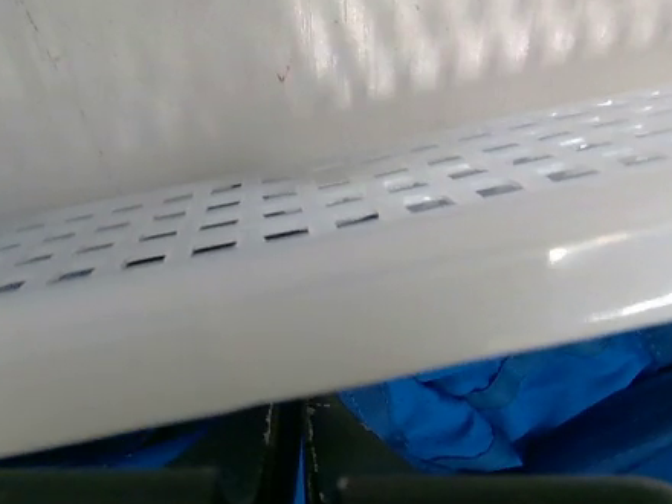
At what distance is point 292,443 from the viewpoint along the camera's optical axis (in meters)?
0.09

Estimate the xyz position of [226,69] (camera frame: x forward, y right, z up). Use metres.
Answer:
(0.134, -0.024, 0.040)

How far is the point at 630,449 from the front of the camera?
18.9 cm

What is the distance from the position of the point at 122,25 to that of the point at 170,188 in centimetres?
3.6

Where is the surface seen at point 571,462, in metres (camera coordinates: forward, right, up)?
(0.192, 0.076, -0.068)

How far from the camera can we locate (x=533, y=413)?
0.19m

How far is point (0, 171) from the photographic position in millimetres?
135

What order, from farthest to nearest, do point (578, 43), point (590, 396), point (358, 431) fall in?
point (590, 396), point (578, 43), point (358, 431)

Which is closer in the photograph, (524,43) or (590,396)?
(524,43)

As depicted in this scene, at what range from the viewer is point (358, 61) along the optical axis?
0.14 m

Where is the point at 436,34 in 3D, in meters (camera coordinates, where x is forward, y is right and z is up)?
(0.140, 0.022, 0.049)

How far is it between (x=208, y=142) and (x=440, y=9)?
6.0 centimetres

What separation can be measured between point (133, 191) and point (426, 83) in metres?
0.07

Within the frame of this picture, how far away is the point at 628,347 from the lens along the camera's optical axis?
19.4 centimetres

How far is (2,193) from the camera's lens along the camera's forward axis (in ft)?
0.45

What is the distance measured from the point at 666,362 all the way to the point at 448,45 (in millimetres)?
128

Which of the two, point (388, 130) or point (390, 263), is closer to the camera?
point (390, 263)

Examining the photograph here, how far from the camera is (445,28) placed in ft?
0.46

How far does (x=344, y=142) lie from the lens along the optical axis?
5.77 inches

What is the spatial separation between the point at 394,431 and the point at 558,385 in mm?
56

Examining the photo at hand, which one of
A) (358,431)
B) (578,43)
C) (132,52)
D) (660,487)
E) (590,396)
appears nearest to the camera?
(660,487)
